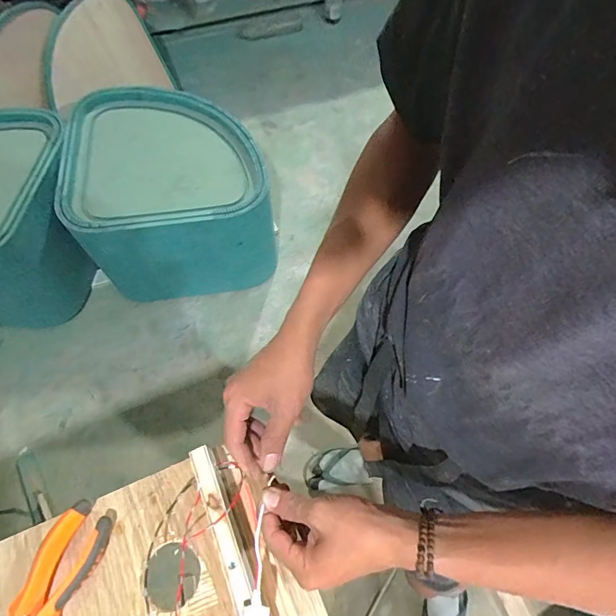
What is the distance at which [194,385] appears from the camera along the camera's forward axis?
4.569 ft

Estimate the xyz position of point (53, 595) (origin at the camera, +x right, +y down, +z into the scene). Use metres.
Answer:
(-0.236, 0.267, 0.382)

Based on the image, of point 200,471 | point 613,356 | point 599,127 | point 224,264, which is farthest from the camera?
point 224,264

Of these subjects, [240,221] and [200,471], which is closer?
[200,471]

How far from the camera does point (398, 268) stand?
1.509 feet

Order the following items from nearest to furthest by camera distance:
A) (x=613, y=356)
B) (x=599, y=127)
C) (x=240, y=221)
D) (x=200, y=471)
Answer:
(x=599, y=127) < (x=613, y=356) < (x=200, y=471) < (x=240, y=221)

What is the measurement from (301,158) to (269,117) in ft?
1.421

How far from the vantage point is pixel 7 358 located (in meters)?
1.482

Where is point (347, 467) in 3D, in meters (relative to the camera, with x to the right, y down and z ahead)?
(0.121, 0.481, 1.243)

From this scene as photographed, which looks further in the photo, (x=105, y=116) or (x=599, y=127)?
(x=105, y=116)

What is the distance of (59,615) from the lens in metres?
0.386

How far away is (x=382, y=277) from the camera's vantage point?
18.31 inches

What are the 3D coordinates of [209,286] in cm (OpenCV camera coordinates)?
(-35.9, -7.8, 150.0)

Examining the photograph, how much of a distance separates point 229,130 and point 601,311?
1382 mm

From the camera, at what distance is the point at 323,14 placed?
241.7cm

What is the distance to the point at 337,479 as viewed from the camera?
1.236 m

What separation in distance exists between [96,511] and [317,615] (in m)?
0.248

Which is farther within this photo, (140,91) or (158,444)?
(140,91)

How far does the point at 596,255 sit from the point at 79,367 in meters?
1.546

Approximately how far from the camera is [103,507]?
433mm

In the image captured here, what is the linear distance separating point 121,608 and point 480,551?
335 millimetres

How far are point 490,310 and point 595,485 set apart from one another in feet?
0.465

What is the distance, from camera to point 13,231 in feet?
4.089
